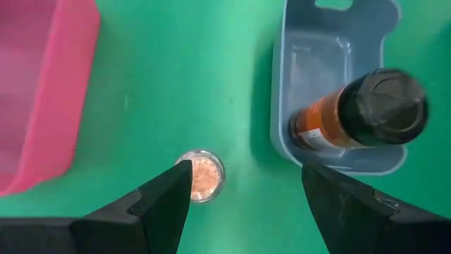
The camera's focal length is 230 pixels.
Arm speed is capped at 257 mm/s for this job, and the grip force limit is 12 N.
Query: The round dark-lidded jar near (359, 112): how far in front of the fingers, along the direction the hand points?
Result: 1.0 inches
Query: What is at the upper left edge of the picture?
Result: A pink open bin
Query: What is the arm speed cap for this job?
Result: 257 mm/s
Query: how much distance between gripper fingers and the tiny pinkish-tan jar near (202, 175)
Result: 2.3 inches
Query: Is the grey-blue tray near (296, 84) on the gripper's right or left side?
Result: Right
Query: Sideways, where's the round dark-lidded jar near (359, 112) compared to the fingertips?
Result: 2.5 inches right
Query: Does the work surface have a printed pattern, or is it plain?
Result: Plain, with no printed pattern
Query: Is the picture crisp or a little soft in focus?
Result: The picture is a little soft and blurry.
